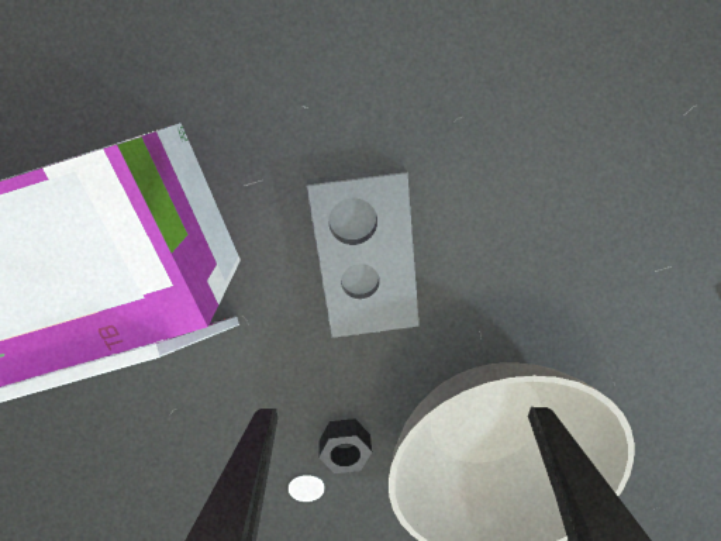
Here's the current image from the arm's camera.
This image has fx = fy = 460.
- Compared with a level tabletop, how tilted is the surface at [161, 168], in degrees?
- 90 deg.
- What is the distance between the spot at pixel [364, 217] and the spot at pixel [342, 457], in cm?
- 14.1 centimeters.
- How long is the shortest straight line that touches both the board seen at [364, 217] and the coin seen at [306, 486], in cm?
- 10.2 centimeters.
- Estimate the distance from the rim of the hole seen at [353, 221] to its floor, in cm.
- 0.7 centimeters.
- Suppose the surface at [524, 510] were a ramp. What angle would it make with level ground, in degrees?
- 62 deg.
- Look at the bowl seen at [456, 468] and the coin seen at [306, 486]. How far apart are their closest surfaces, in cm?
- 5.6 centimeters.
